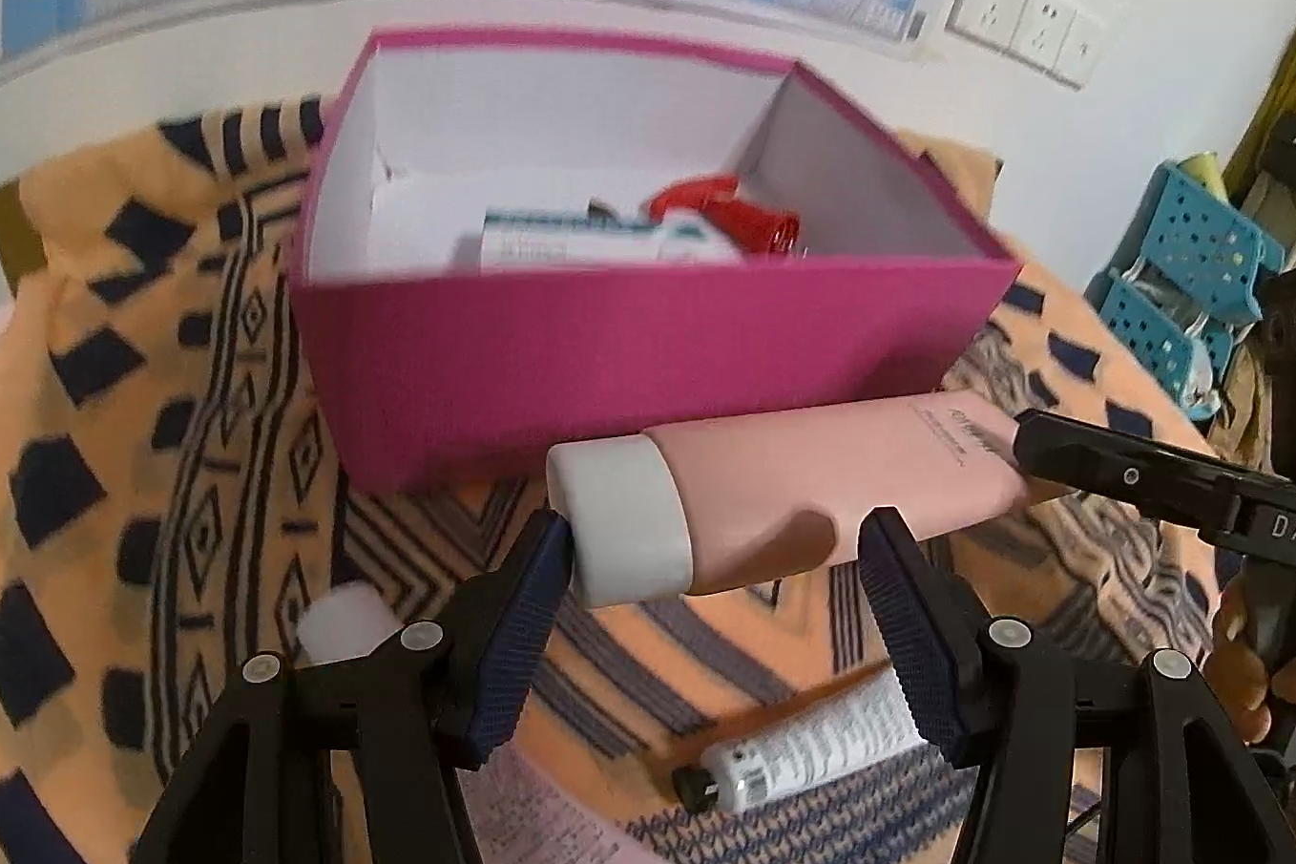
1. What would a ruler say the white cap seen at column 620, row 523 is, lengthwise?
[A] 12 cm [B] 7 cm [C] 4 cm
[C]
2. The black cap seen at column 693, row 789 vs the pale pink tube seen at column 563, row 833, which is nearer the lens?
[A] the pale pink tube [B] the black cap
[A]
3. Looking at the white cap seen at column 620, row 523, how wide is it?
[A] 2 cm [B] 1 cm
[A]
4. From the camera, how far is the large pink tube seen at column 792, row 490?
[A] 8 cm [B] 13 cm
[B]
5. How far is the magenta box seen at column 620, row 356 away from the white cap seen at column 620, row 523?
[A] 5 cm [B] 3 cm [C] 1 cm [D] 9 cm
[D]
